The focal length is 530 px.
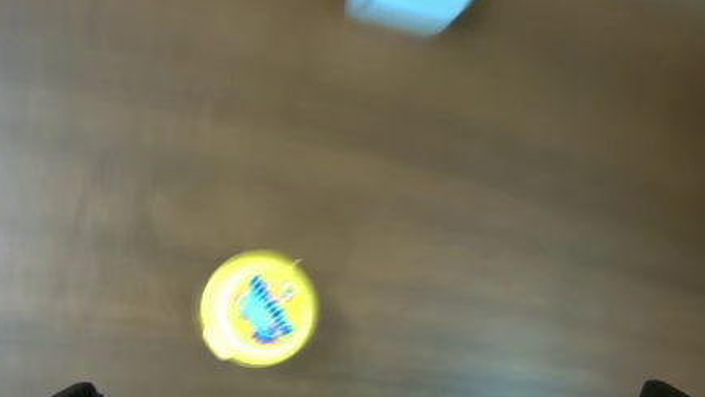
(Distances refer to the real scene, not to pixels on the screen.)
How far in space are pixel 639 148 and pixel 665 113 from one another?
60mm

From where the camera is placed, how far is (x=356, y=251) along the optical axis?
0.385 m

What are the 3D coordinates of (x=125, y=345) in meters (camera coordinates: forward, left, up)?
(0.322, 0.139, -0.090)

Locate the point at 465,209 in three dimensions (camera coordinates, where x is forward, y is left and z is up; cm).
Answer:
(42.4, -9.1, -0.9)

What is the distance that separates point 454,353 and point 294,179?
17.7 centimetres

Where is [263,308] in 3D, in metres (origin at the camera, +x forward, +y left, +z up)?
(0.261, 0.044, -0.055)

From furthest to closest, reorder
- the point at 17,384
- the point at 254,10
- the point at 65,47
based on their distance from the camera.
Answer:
the point at 254,10 → the point at 65,47 → the point at 17,384

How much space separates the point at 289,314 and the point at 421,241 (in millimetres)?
164

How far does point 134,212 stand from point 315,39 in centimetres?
18.5

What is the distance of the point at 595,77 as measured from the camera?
1.654ft

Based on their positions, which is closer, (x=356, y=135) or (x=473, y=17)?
(x=356, y=135)

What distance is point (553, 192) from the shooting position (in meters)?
0.458

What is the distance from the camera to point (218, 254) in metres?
0.352

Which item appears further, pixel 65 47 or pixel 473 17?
pixel 473 17

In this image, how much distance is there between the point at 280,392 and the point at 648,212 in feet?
1.255

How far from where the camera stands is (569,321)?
0.437 meters

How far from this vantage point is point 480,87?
0.454 m

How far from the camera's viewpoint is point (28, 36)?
0.342 meters

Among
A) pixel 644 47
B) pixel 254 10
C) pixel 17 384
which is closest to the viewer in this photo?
pixel 17 384

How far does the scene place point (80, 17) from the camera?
35.5 centimetres

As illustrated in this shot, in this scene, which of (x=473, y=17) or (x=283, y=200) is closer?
(x=283, y=200)

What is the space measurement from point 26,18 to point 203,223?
169 millimetres

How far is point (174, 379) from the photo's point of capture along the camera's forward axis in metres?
0.327
